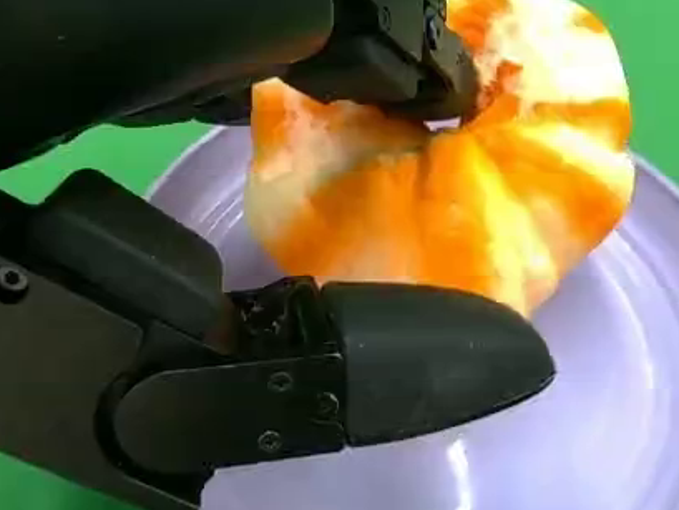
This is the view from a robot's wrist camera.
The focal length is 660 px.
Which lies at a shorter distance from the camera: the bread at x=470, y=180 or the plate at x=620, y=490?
bread
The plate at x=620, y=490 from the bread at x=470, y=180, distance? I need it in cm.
10.2
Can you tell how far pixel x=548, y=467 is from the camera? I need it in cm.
18.5
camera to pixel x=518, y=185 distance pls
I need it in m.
0.144
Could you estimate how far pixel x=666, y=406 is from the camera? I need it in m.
0.197
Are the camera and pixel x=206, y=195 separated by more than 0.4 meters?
Nope.
